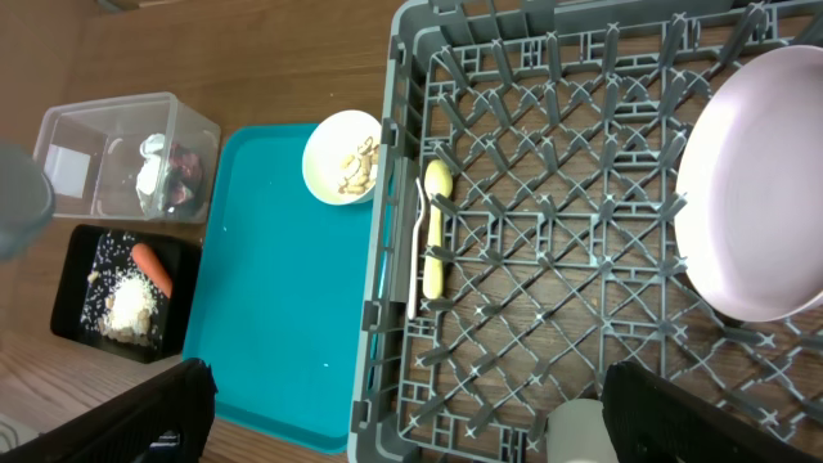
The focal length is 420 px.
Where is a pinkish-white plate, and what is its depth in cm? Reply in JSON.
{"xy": [750, 178], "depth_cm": 30.6}
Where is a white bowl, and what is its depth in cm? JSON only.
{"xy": [341, 133], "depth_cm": 54.0}
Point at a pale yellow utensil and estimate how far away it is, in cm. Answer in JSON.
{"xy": [439, 184], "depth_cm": 46.6}
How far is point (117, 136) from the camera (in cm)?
75.7
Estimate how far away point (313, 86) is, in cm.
61.4
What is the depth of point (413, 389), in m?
0.453
